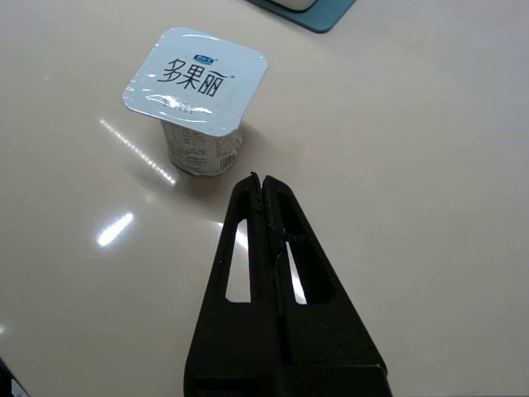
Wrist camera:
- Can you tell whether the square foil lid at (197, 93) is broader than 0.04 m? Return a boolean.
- True
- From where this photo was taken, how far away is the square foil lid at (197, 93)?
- 8 in.
